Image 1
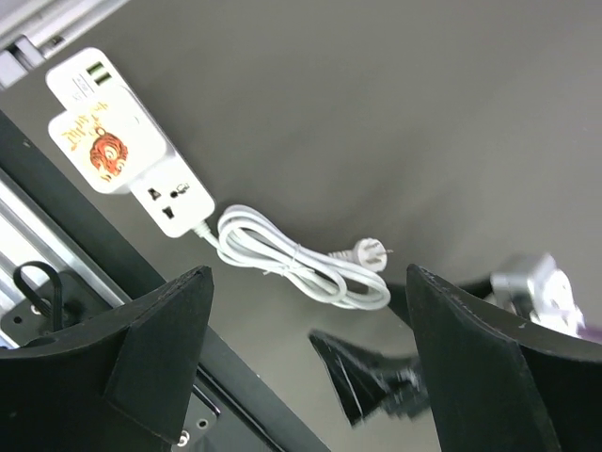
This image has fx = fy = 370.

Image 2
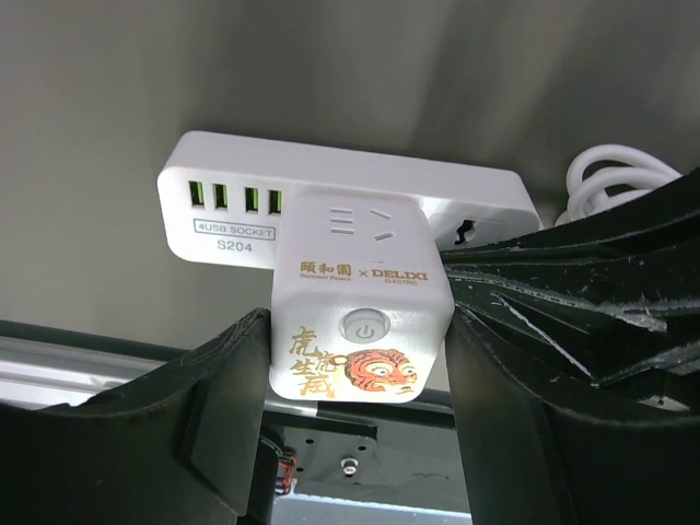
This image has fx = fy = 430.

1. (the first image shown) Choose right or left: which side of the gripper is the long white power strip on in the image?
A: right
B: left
B
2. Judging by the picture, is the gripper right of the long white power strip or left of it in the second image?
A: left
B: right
B
